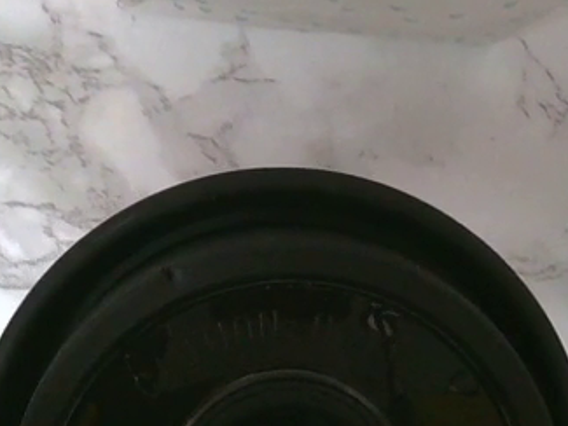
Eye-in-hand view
distant one of the surface at (542, 145), the takeout coffee located at (282, 411): The surface at (542, 145).
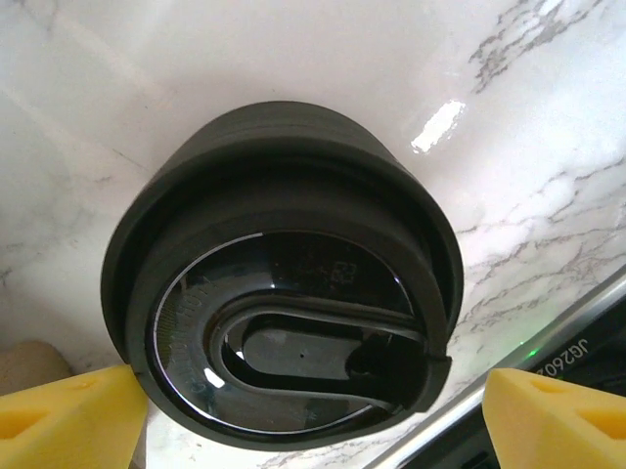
distant one of the surface at (25, 59), the black lid located at (285, 323): The surface at (25, 59).
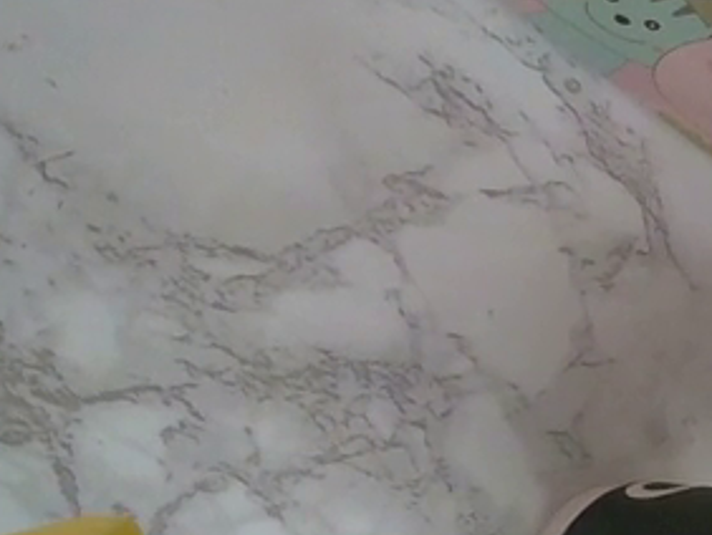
distant one of the counter located at (102, 170), the surface at (576, 39): The surface at (576, 39).
